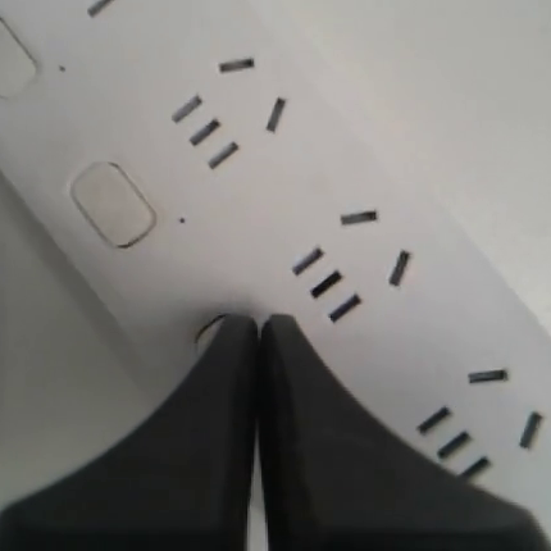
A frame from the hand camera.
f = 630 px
The straight-line distance between the gripper tips and the strip at (354, 192) is 0.045 metres.
